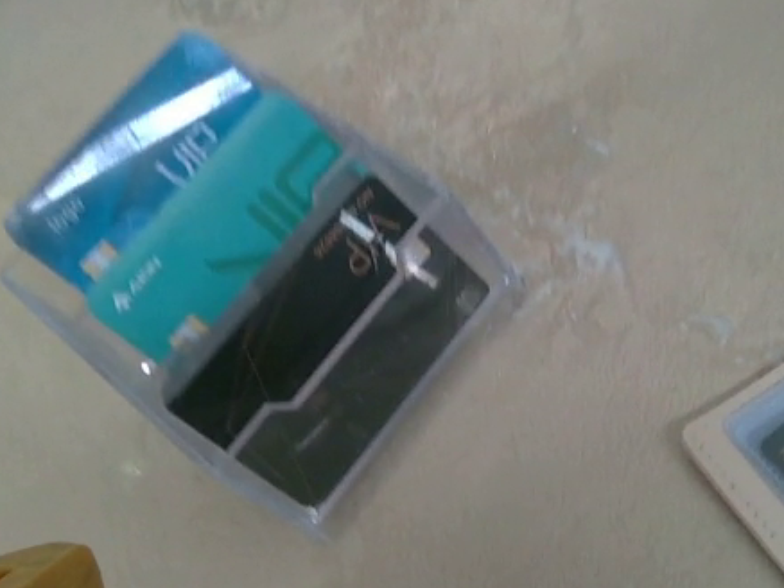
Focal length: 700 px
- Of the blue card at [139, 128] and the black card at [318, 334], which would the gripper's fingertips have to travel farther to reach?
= blue card
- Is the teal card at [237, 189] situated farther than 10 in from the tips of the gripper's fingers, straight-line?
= No
